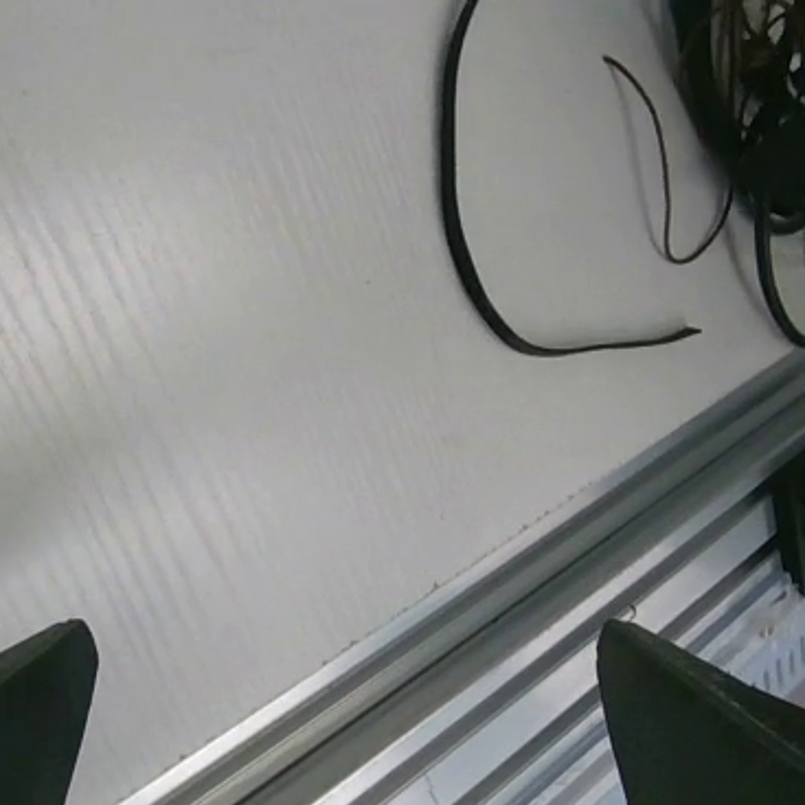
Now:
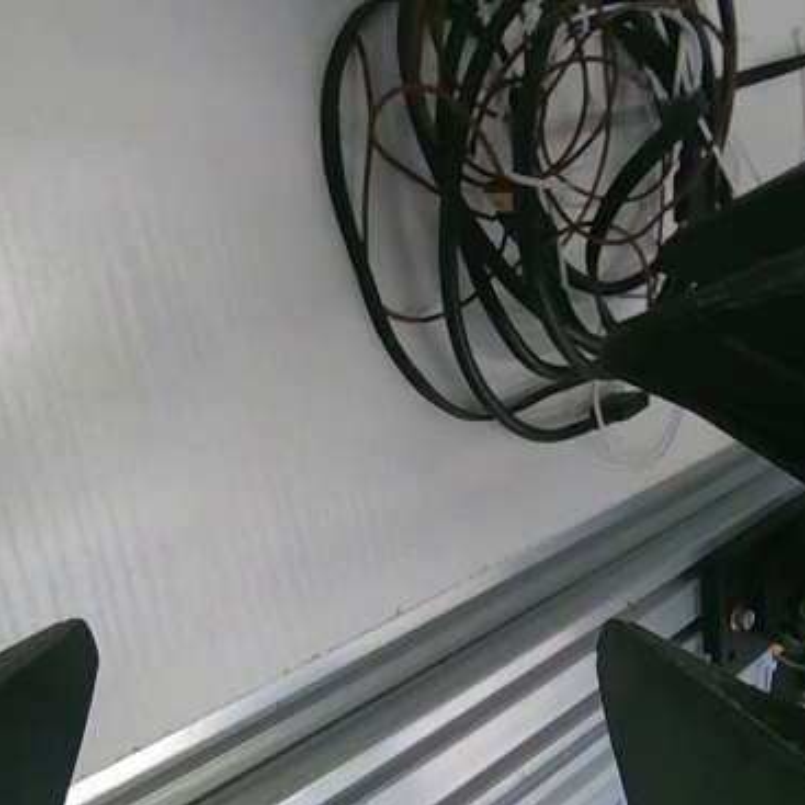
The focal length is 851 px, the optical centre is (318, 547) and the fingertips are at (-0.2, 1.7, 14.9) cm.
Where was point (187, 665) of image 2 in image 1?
[254, 647]
